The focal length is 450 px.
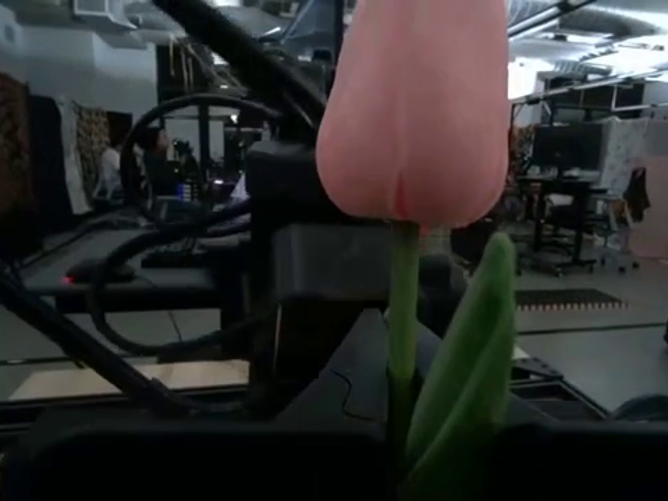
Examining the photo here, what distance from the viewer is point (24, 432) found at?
0.488m

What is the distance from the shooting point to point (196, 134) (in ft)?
13.671

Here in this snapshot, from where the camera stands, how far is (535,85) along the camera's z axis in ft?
16.434

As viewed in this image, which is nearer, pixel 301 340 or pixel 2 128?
pixel 301 340

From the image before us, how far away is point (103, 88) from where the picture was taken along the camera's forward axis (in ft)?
15.908

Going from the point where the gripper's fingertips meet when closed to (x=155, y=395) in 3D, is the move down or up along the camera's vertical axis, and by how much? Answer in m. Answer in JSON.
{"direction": "down", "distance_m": 0.144}

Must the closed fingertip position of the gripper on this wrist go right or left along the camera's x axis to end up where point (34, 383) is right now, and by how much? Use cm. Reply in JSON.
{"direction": "left", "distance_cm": 40.6}

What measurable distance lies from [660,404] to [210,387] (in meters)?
0.555

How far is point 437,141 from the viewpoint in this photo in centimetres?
7.2

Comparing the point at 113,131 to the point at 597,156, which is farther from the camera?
the point at 113,131

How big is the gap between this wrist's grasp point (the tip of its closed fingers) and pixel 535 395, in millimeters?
590

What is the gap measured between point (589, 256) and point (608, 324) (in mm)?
1793

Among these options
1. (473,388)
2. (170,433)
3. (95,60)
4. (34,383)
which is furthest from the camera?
(95,60)

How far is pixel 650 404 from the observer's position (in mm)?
527

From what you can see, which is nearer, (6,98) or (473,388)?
(473,388)

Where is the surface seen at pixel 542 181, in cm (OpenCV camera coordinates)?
(209.1, -69.2, 447.9)

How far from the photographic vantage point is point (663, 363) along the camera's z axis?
8.153 feet

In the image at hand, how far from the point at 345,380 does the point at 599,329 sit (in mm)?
3437

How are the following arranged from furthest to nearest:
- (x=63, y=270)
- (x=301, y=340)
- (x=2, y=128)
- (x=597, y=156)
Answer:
(x=597, y=156), (x=2, y=128), (x=63, y=270), (x=301, y=340)

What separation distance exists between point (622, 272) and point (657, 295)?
751 mm

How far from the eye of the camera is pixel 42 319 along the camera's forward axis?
46.1cm

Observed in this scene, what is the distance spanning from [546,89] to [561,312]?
2963 mm

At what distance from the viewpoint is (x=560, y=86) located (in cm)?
501.9

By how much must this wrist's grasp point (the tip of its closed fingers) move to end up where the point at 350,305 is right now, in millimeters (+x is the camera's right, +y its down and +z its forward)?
(-8, -1, 42)

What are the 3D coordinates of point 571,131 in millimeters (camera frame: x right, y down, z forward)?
(2334, -1170, 4368)

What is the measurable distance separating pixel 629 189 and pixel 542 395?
16.457 feet

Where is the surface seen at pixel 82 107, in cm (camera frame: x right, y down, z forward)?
(-268.0, -152.3, 485.7)
